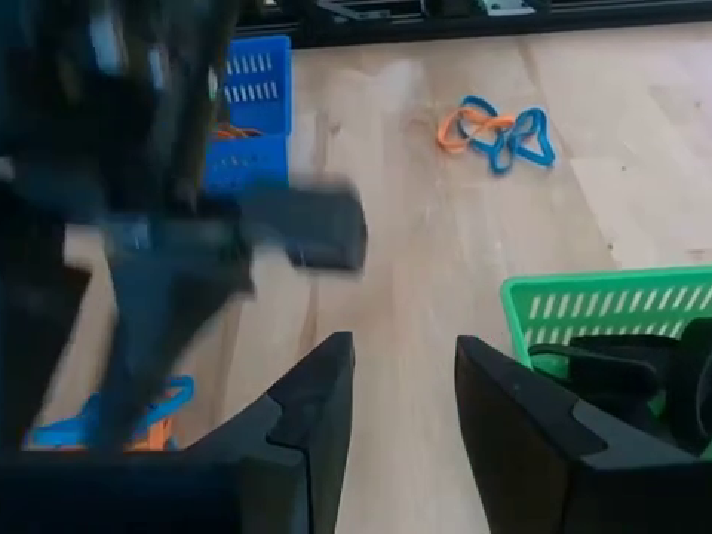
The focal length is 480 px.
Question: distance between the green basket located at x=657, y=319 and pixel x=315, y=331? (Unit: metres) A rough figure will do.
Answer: I get 0.18 m.

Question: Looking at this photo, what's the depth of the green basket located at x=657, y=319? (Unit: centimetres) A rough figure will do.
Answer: Close to 24 cm.

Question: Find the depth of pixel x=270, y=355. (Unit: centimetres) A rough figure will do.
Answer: 27 cm, roughly.

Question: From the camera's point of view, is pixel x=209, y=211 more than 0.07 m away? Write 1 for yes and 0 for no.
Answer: 1

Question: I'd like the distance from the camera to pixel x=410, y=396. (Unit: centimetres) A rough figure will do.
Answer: Pixel x=410, y=396 sits about 25 cm away.

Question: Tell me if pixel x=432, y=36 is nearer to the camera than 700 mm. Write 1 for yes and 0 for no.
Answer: 1

